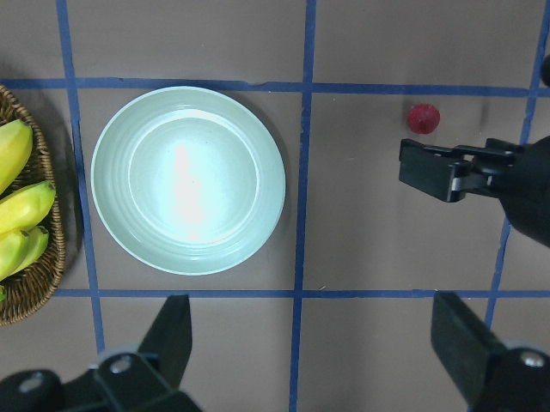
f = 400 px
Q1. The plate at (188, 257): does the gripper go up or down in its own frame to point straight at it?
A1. Move the gripper down.

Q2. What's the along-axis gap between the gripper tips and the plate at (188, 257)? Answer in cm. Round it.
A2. About 27 cm along the axis.

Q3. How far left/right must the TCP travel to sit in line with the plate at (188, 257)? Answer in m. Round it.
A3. Estimate: 0.12 m left.

